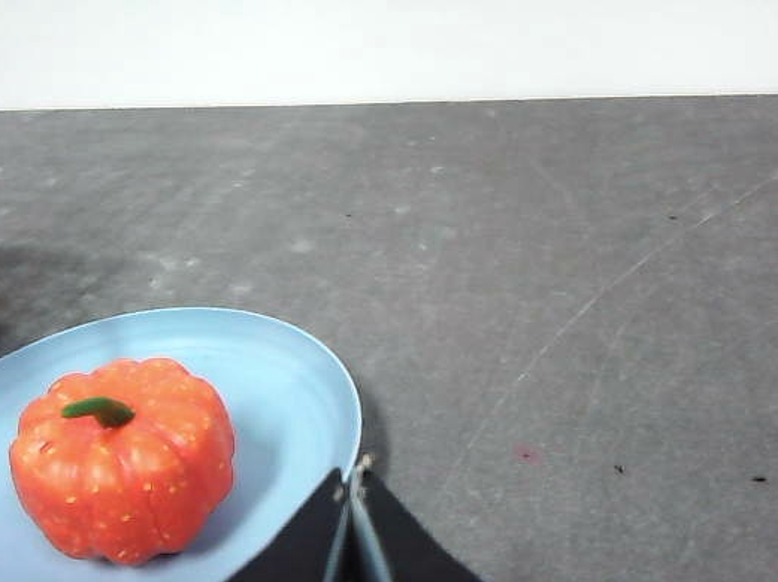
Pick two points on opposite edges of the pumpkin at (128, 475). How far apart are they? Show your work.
Physical span ≈ 7.6 cm
Endpoints: (97, 370), (153, 556)
Span in pixels = √((153 - 97)² + (556 - 370)²) = 194 px
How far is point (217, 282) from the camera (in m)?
0.434
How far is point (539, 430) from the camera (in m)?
0.300
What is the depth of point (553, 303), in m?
0.380
